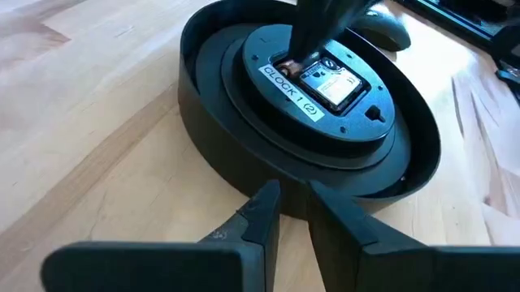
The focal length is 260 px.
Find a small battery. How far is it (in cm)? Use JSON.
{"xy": [333, 83], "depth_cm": 18.2}
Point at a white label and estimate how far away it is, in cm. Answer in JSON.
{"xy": [291, 92], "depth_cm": 16.5}
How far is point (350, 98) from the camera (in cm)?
17.9
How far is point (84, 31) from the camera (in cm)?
18.4
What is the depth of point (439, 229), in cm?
19.6
